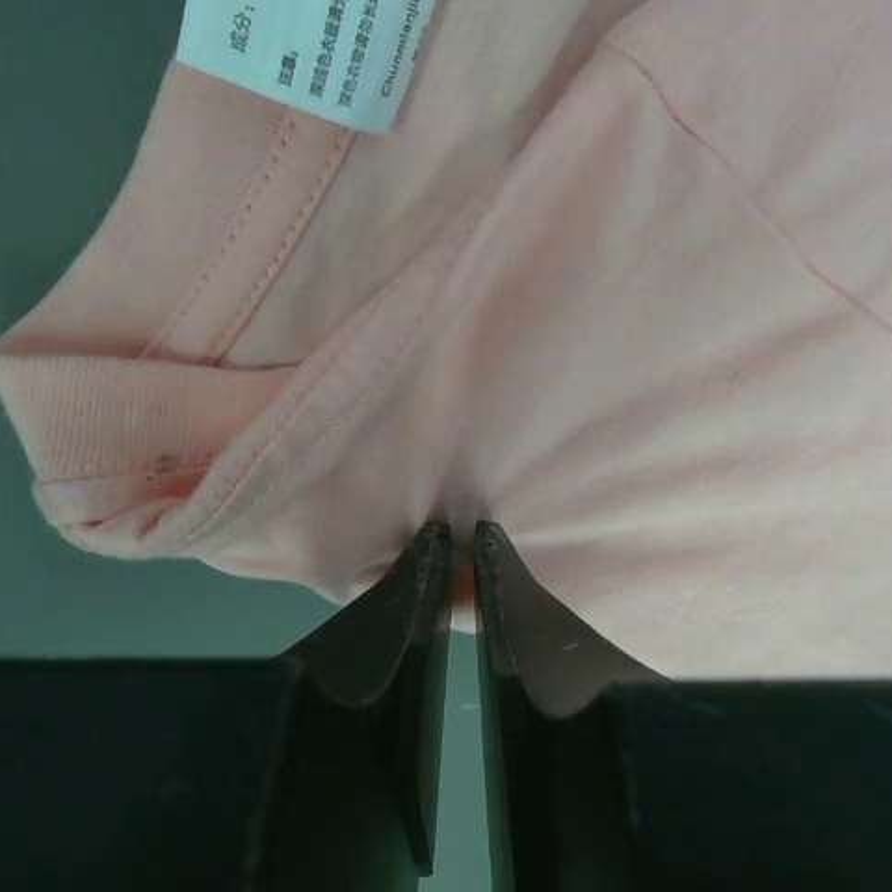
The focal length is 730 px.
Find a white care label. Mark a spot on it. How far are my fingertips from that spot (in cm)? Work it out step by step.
Where the fingertips would meet: pixel (458, 540), depth ≈ 14.9 cm
White care label: pixel (305, 56), depth ≈ 10.6 cm
Ahead = object depth − fingertip depth = 10.6 − 14.9 = -4.3 cm
Right of the fingertips ≈ -2.3 cm
Down from the fingertips ≈ -7.7 cm
Total distance = √(ahead² + right² + down²) = √((-4.3)² + (-2.3)² + (-7.7)²) = 9.1 cm
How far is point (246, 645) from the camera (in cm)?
15.9
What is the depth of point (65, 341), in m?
0.125
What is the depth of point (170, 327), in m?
0.128
